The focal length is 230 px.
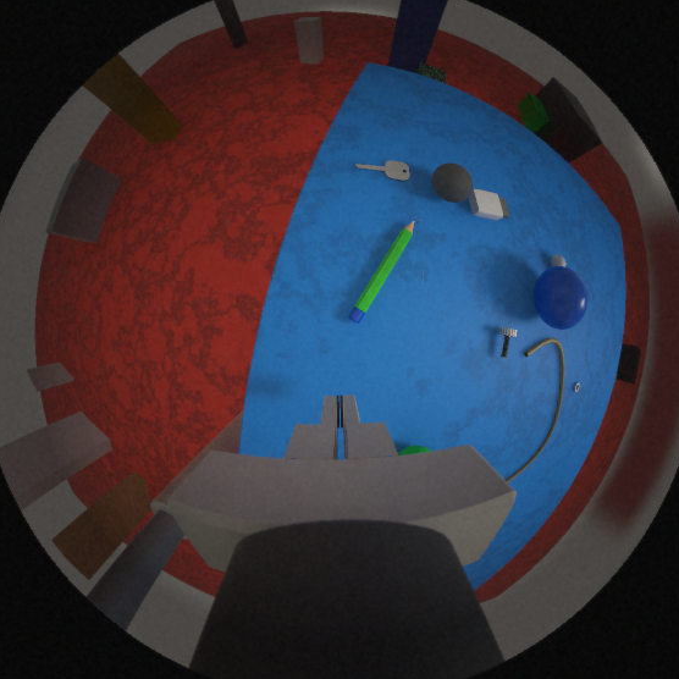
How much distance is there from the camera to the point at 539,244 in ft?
0.584

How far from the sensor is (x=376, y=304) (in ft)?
0.611

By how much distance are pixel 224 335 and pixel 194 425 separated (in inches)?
23.04

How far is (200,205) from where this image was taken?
0.928 metres

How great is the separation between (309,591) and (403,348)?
185 millimetres

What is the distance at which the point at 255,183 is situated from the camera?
92.1 centimetres

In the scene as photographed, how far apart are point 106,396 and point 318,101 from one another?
2588 mm

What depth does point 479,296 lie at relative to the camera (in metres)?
0.185

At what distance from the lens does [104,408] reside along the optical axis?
1053 millimetres

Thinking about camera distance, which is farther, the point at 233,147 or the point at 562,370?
the point at 233,147

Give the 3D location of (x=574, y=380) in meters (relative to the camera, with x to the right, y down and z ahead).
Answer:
(0.340, 0.059, 0.194)

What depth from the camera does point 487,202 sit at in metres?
0.162

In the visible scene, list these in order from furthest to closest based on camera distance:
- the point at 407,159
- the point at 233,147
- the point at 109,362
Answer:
the point at 109,362, the point at 233,147, the point at 407,159

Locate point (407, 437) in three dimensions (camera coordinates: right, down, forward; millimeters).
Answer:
(66, 96, 198)

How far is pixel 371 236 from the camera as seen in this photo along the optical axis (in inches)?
7.11

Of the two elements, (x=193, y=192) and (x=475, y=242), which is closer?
(x=475, y=242)

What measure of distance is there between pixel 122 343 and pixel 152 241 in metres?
0.696
